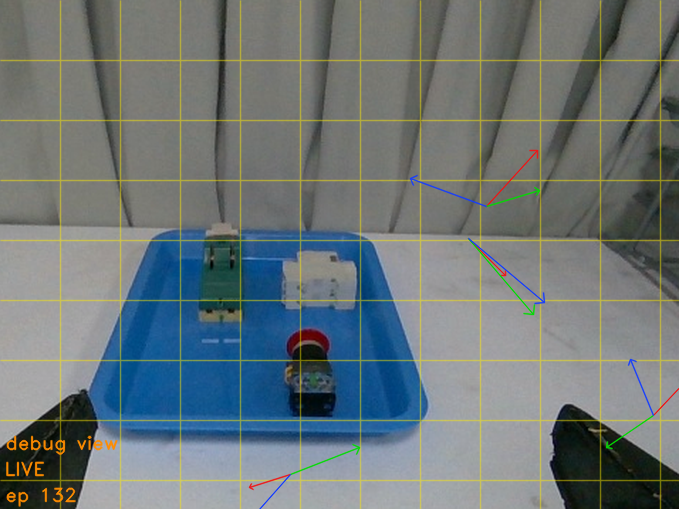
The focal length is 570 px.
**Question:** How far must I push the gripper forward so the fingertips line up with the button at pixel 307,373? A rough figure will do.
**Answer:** About 11 in

